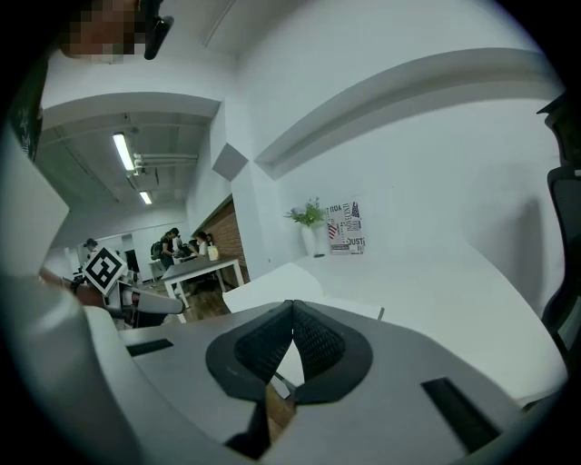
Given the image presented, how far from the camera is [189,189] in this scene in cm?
351.6

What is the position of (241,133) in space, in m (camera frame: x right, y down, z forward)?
(-0.393, -0.759, 0.866)

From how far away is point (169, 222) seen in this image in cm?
381.5

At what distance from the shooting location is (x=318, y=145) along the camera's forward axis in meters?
0.721

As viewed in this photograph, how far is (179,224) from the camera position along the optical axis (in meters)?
4.058

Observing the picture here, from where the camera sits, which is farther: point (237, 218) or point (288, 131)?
point (237, 218)

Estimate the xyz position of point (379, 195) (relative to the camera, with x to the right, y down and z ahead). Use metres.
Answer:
(0.395, -0.173, 0.561)

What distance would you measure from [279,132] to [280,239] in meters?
0.715

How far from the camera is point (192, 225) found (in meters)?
3.765

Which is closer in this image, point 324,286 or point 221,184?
point 324,286

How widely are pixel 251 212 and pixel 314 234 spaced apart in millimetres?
511

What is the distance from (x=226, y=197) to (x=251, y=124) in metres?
0.875

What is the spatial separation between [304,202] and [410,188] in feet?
1.922

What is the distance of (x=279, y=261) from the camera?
99.0cm

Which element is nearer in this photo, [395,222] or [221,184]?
[395,222]

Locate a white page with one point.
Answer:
(272, 284)

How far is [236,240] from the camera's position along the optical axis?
180.5 cm

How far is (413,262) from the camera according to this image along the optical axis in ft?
1.251
